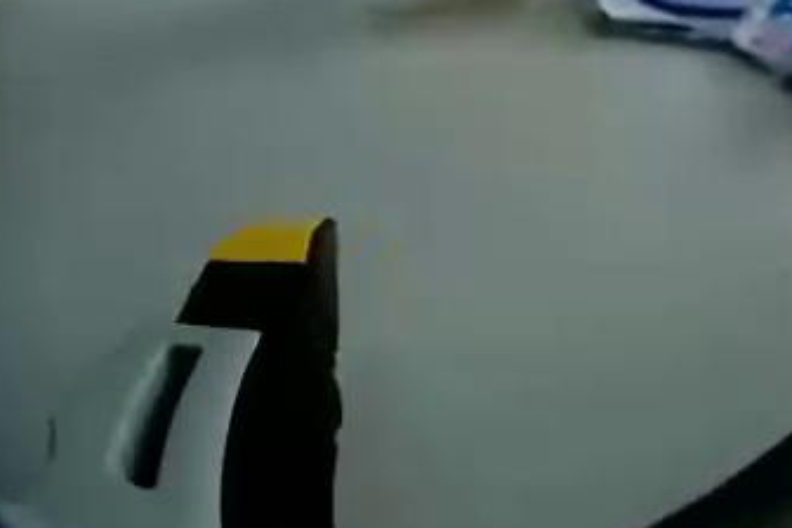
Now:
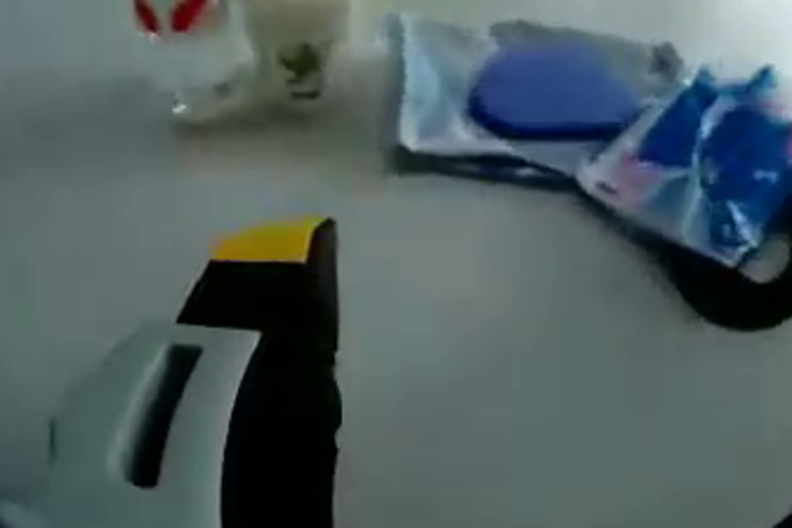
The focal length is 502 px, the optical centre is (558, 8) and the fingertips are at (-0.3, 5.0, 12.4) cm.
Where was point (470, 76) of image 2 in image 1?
out of view
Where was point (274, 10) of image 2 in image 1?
out of view
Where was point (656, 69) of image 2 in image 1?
out of view
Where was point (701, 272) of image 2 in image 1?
out of view
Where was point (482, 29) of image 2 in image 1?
out of view
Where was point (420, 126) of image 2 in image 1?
[610, 0]
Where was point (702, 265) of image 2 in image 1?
out of view
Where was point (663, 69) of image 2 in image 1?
out of view
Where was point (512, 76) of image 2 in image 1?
out of view
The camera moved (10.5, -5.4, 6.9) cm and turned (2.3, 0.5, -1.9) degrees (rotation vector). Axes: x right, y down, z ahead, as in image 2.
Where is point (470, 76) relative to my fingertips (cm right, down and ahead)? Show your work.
Same point in image 1: out of view, so can't triangulate
Estimated depth: about 31.0 cm
Right of the camera: about -5.6 cm
Down from the camera: about 4.3 cm
Offset = (right, down, depth) - fingertips = (-5.6, 4.3, 31.0) - (-0.3, 5.0, 12.4) = (-5.3, -0.7, 18.6) cm
If I closed now, would that point be between the fingertips? no
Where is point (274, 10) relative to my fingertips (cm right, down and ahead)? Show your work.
Same point in image 1: out of view, so can't triangulate
Estimated depth: about 20.7 cm
Right of the camera: about -13.2 cm
Down from the camera: about 0.1 cm
Offset = (right, down, depth) - fingertips = (-13.2, 0.1, 20.7) - (-0.3, 5.0, 12.4) = (-12.9, -4.9, 8.3) cm
If I closed now, would that point be between the fingertips? no
